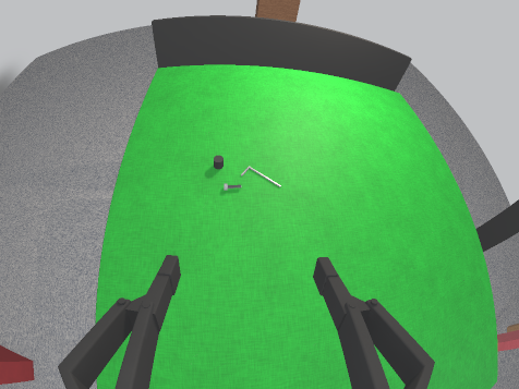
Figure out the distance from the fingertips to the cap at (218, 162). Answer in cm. 28.2 cm
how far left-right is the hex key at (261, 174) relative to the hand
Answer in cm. right by 3.5 cm
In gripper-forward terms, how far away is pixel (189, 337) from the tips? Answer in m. 0.063 m
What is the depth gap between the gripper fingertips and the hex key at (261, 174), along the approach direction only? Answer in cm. 28.4 cm
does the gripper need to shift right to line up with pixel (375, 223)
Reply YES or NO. YES
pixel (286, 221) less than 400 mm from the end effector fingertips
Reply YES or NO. YES
